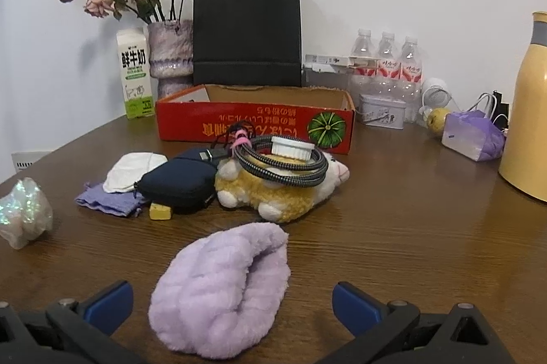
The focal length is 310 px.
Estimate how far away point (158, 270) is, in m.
0.236
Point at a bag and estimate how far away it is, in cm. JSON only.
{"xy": [248, 27], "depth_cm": 60.3}
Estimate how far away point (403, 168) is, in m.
0.403
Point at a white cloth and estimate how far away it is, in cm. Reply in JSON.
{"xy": [133, 165], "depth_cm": 38.7}
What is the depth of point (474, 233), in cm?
25.4
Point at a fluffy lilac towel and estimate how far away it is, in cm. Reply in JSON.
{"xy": [216, 301], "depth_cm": 14.5}
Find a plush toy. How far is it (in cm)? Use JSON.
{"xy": [278, 202], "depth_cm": 26.5}
